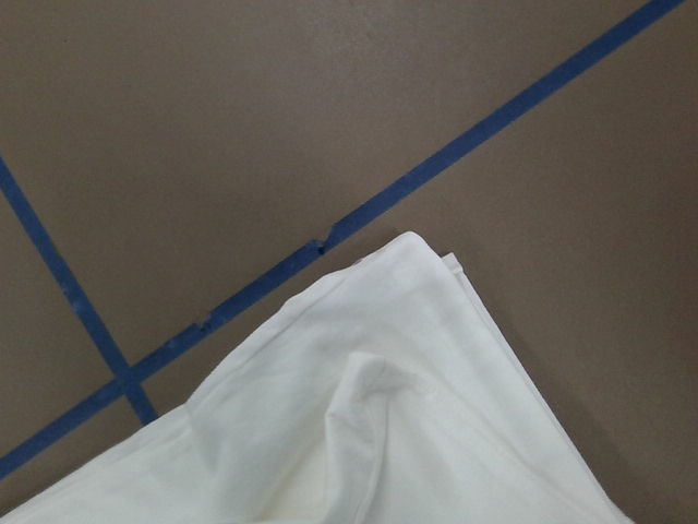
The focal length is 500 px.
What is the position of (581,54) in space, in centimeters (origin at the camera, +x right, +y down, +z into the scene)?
(11.7, -10.4, 25.4)

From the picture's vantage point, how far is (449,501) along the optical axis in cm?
23.9

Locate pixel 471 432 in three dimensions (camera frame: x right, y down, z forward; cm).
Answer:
(5.8, 8.2, 24.0)

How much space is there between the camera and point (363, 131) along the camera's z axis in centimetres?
26.3

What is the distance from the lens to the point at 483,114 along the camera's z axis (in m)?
0.257

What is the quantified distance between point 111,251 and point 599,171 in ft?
0.839

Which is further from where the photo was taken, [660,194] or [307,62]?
[307,62]

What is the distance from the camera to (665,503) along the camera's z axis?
0.754 ft

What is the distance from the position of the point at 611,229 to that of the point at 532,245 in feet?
0.124

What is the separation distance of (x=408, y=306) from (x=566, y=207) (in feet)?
0.302

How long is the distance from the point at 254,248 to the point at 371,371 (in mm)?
88

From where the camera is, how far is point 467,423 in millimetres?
241

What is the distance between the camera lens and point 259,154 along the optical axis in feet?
0.881

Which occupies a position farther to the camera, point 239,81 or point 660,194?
point 239,81

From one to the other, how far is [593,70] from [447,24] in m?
0.077

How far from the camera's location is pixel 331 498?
247mm

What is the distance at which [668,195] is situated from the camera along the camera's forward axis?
0.243 metres

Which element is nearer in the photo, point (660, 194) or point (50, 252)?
point (660, 194)

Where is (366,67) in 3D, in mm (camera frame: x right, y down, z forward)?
(9, -102, 266)

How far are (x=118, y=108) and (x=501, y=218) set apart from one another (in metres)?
0.215

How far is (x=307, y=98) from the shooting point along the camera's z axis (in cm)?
26.8
